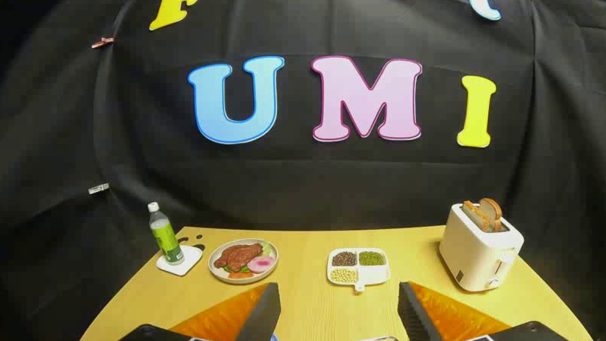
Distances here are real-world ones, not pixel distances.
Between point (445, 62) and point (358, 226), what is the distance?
2.336 ft

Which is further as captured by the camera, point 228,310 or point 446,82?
point 446,82

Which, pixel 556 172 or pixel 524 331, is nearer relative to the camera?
pixel 524 331

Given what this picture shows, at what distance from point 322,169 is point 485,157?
58.8cm

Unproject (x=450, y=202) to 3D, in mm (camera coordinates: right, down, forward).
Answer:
(526, 127, 775)

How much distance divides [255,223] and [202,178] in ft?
0.876

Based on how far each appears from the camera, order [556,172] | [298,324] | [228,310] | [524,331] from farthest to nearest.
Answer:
1. [556,172]
2. [298,324]
3. [228,310]
4. [524,331]

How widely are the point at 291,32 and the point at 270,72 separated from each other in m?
0.165

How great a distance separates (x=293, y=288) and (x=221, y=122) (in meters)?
0.601

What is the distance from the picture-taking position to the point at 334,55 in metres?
0.677

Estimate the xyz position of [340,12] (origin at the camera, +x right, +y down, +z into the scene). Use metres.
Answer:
(0.088, -0.574, 0.629)

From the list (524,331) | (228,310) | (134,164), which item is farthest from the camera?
(134,164)

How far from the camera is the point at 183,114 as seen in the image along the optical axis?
782 mm

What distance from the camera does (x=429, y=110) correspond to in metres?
0.696

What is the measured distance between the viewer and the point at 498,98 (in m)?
0.645

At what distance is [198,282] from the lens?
560 mm

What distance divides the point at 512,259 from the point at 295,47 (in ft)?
2.809

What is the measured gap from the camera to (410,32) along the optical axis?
0.623m

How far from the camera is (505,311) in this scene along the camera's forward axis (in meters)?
0.304

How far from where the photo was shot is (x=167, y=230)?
61.9cm

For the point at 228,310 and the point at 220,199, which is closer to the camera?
the point at 228,310

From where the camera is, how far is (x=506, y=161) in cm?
70.5

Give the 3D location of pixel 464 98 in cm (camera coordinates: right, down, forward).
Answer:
(51.8, -28.9, 66.6)
